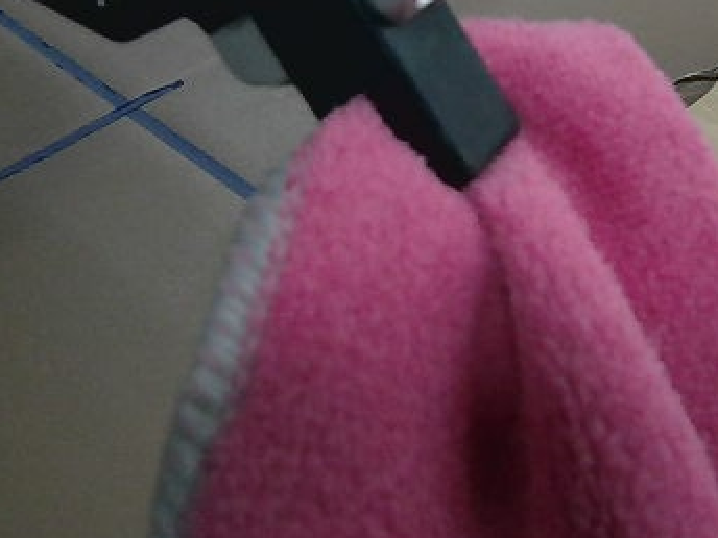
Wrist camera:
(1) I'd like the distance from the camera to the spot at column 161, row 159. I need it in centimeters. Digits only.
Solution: 56.0
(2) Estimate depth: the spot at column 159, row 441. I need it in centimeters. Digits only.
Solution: 42.8
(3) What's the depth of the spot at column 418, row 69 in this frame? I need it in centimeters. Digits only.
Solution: 16.7
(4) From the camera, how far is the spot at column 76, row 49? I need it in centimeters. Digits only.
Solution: 64.5
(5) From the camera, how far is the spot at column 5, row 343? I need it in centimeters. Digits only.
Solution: 47.5
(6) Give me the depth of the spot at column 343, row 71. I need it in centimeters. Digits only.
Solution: 17.3
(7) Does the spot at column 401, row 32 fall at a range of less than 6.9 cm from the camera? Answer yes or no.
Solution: No
